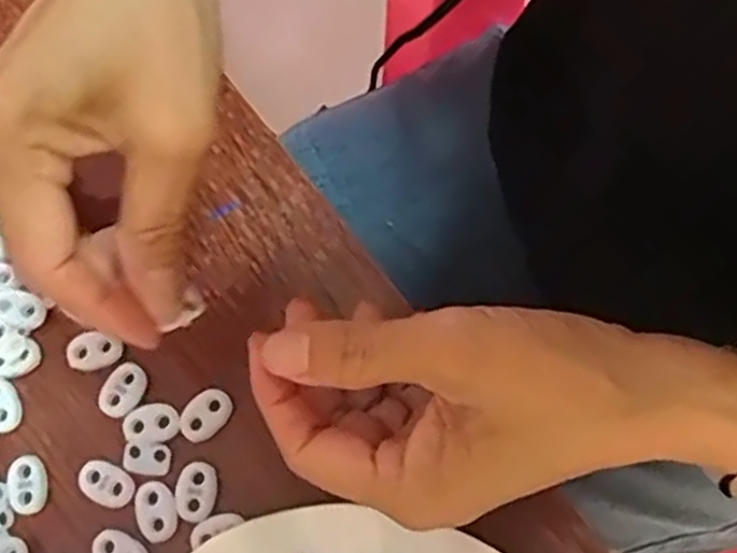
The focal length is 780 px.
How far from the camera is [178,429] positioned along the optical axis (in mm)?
301

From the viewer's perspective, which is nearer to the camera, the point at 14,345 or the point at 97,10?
the point at 97,10

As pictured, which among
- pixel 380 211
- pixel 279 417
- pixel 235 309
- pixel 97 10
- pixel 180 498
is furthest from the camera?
pixel 380 211

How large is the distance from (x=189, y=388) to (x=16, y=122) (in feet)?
0.435

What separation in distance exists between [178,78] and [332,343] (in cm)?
9.1

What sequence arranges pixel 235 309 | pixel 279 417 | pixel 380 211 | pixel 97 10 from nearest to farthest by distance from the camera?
pixel 97 10 → pixel 279 417 → pixel 235 309 → pixel 380 211

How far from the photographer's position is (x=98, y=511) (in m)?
0.292

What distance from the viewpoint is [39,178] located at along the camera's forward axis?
0.713ft

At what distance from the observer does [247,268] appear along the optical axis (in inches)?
12.92

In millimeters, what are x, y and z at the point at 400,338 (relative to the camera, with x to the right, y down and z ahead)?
(9, 18, 232)

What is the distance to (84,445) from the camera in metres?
0.303

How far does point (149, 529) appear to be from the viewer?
11.36 inches

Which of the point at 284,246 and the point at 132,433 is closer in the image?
the point at 132,433

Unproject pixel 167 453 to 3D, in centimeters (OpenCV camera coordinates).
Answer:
(-8.0, 7.0, 29.9)

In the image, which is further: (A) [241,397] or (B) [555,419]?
(A) [241,397]

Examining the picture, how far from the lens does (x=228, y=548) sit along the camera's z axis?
270 mm

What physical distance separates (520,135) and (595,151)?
1.83 inches

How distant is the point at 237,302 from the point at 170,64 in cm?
11.9

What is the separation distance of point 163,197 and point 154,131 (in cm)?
2.0

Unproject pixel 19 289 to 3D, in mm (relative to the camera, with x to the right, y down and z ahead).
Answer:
(-146, 5, 317)

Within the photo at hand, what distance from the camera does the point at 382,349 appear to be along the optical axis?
232 millimetres

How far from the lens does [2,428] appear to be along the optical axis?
0.985 feet

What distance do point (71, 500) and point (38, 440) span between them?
29 millimetres
